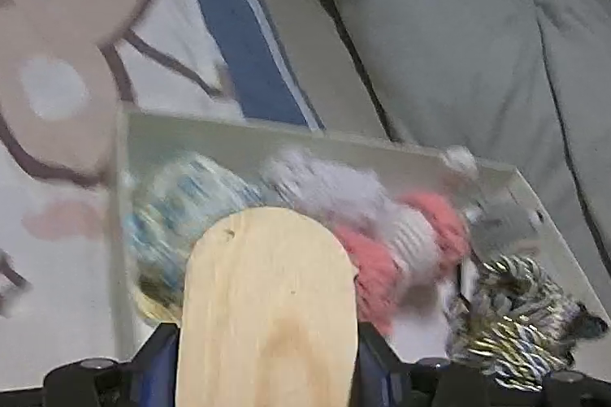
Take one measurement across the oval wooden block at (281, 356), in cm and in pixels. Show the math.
Actual size: about 3.8 cm
Edge pixels: (179, 354), (354, 358)
Apparent size = sqrt((354 - 179)^2 + (358 - 354)^2) = 175 px
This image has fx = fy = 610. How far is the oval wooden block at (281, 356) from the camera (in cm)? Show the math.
Distance from the camera = focal length * actual size / apparent size = 610 * 3.8 / 175 = 13.2 cm
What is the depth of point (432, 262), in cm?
32.7
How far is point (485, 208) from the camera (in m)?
0.420
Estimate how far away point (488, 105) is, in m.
0.494
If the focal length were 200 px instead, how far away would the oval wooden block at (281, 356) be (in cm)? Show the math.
Distance from the camera = focal length * actual size / apparent size = 200 * 3.8 / 175 = 4.3 cm
